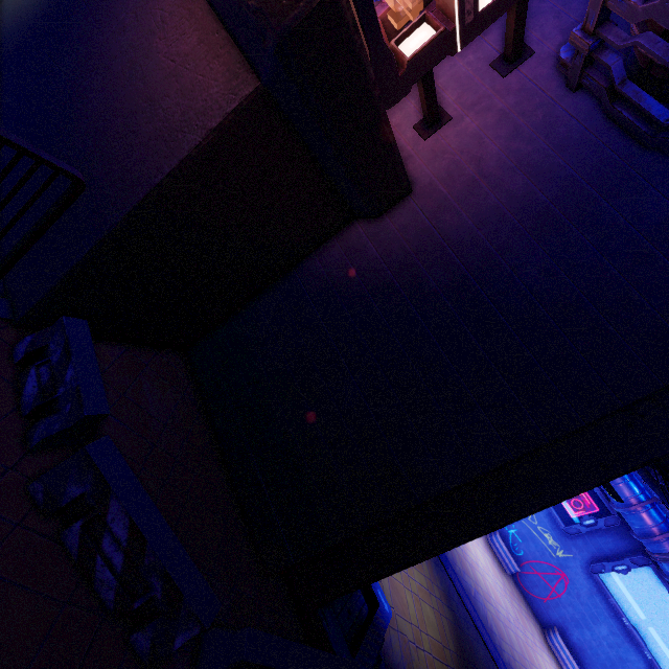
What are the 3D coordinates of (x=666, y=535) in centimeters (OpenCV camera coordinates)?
(1620, 982, 1633)

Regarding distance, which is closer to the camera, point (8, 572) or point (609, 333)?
point (8, 572)

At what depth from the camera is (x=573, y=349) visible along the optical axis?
15.1 feet

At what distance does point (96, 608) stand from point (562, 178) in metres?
8.23

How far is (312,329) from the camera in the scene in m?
6.26

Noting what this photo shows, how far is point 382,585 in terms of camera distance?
8695 millimetres

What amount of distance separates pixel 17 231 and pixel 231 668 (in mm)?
6705

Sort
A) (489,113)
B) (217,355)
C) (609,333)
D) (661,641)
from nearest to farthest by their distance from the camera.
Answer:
(609,333) < (489,113) < (217,355) < (661,641)

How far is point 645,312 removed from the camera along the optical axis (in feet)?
14.3

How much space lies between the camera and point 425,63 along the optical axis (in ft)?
15.2

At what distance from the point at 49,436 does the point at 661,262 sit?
7.97 meters

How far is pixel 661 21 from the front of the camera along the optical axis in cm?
354

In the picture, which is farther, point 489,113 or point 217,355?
point 217,355

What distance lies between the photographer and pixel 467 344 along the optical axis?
5.15m

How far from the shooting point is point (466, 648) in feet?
35.0

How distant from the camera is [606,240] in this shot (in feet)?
15.3

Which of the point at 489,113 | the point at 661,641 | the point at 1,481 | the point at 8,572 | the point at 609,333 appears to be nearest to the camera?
the point at 8,572

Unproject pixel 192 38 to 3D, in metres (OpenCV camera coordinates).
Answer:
(-1.75, -3.65, 4.12)

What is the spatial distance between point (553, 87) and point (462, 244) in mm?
2772

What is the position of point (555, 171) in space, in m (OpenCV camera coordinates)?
(3.33, -2.45, 5.04)

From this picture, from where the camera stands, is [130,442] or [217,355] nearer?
[130,442]

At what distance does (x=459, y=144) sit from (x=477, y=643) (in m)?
15.3

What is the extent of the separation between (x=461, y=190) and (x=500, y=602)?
19.7 m
